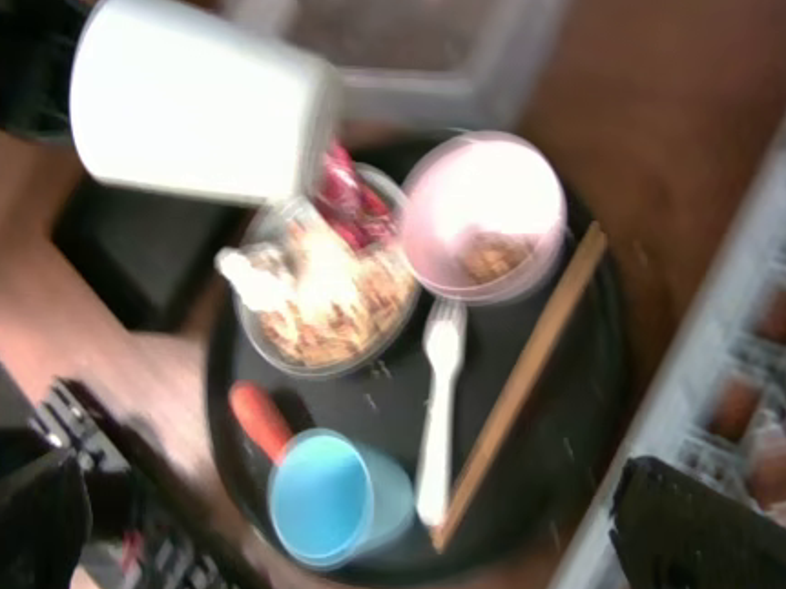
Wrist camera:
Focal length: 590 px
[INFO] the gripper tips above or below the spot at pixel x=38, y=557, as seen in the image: Above.
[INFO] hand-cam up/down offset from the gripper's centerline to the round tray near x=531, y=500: Down 224 mm.
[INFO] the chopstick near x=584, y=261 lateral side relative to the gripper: Right.
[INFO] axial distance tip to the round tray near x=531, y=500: 215 mm.
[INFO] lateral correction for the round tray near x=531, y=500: Right.
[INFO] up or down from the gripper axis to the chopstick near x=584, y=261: Down.
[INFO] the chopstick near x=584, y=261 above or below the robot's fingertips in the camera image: Above.
